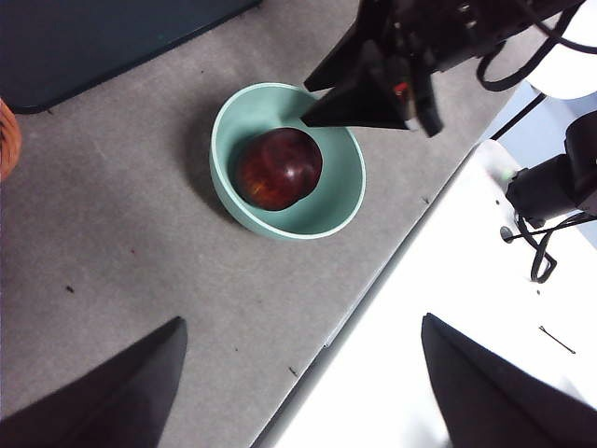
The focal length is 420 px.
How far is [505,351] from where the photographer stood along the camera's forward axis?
409 mm

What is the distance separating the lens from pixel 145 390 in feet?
0.316

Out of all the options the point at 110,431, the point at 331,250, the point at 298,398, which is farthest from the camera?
the point at 331,250

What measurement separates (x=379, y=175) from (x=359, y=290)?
0.117 metres

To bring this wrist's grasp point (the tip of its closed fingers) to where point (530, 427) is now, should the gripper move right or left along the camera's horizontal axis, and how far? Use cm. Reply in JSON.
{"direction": "right", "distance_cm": 3.7}

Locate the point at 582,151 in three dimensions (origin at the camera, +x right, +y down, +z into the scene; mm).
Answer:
(254, -67, 391)

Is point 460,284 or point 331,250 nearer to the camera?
point 331,250

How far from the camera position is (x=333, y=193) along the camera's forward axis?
1.080 ft

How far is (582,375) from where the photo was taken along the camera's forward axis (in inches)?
17.79

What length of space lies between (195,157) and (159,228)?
0.064 meters

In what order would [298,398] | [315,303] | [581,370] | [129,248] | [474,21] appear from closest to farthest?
[474,21], [129,248], [298,398], [315,303], [581,370]

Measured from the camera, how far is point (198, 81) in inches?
13.70

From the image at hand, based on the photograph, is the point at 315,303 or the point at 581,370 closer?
the point at 315,303

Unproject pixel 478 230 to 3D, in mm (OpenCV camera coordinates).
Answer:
(181, 6, 446)

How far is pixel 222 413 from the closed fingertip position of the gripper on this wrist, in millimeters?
191

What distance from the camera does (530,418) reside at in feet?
0.235

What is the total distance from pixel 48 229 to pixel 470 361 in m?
0.263

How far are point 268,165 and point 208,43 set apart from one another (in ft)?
0.485

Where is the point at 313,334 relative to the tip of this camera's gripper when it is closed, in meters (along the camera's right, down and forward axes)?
(0.005, 0.055, 0.203)

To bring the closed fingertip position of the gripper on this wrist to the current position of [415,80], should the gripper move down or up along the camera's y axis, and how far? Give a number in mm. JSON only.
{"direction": "up", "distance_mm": 122}

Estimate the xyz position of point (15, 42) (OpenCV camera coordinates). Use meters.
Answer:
(-0.197, -0.124, 0.287)

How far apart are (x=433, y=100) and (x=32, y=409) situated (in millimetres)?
273

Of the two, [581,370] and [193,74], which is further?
[581,370]

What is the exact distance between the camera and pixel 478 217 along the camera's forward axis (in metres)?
0.452

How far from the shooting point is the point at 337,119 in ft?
0.995

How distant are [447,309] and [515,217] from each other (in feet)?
0.523

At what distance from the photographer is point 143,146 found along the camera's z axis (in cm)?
30.9
